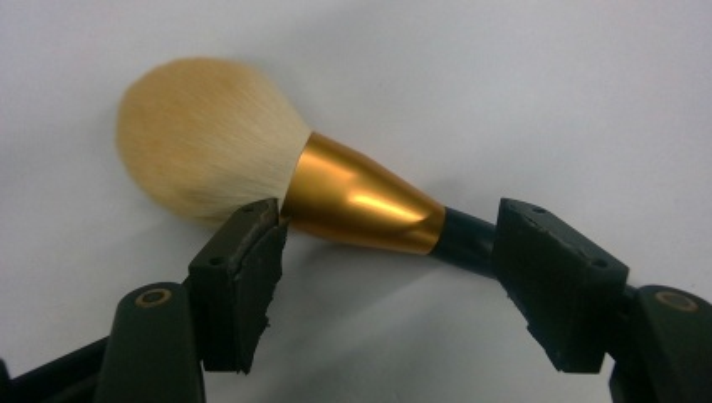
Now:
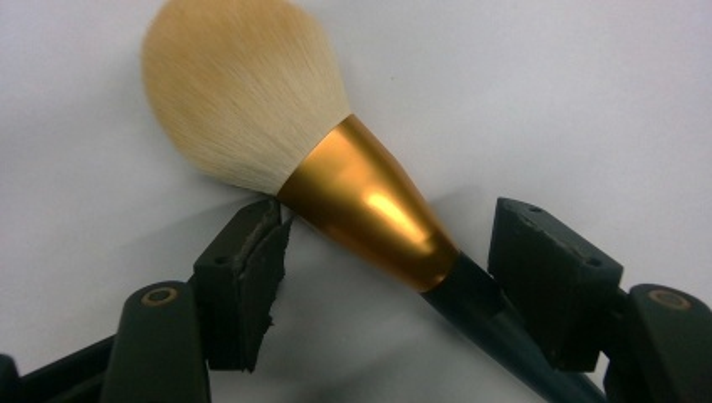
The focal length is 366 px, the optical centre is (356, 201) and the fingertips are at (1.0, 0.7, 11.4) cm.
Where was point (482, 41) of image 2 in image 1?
[457, 52]
